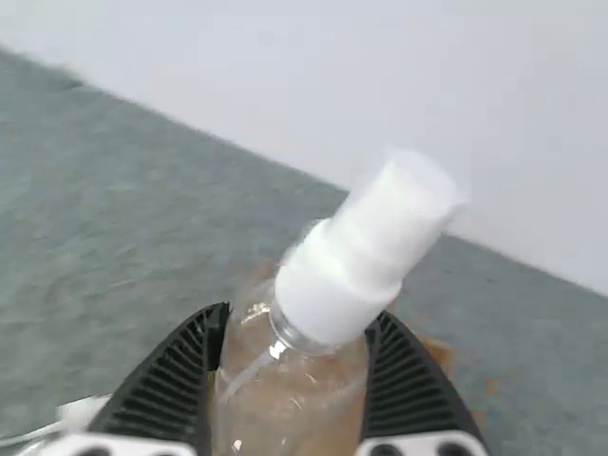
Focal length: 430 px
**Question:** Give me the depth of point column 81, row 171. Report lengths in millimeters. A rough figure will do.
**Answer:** 450 millimeters

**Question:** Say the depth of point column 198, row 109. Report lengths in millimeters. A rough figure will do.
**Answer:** 562 millimeters

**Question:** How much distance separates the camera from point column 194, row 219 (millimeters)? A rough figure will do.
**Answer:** 437 millimeters

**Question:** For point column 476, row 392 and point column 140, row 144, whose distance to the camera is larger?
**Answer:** Point column 140, row 144

